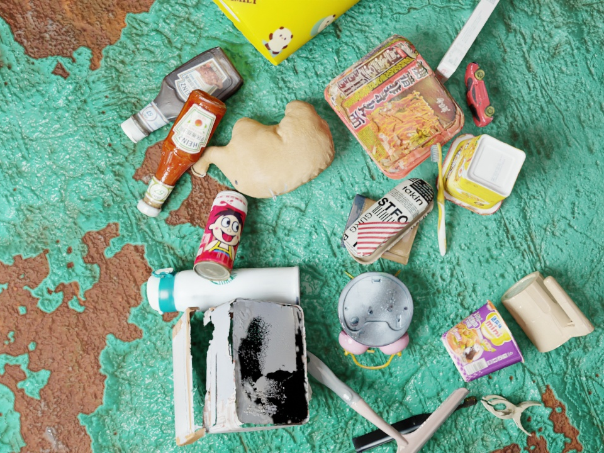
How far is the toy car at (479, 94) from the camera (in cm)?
95.1
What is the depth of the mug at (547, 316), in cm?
91.4
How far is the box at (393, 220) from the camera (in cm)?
90.4
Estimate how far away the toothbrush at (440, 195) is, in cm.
91.9
